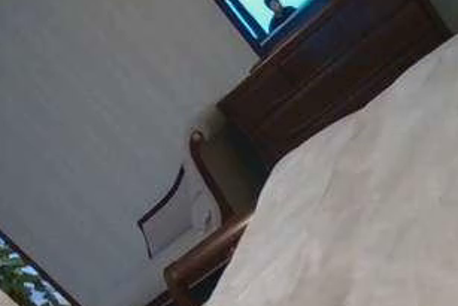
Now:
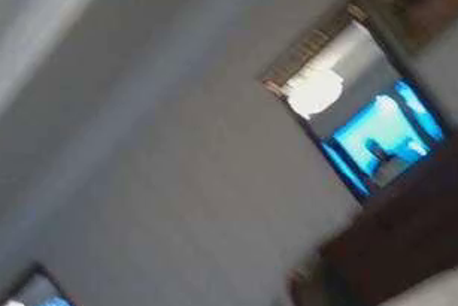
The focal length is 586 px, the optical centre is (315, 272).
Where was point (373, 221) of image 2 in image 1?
[273, 68]
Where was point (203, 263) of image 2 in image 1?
[94, 130]
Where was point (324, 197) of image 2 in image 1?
[219, 49]
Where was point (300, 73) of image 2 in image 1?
out of view
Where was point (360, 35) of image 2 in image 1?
out of view
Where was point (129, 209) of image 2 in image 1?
out of view
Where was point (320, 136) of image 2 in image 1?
out of view
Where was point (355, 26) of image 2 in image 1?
out of view
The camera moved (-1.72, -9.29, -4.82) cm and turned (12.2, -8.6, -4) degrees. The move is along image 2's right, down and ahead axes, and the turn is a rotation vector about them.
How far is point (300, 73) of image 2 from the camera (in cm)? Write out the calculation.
In image 1: out of view, so can't triangulate
Estimated depth ≈ 344.1 cm
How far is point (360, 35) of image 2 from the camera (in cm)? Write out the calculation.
In image 1: out of view, so can't triangulate
Estimated depth ≈ 328.7 cm
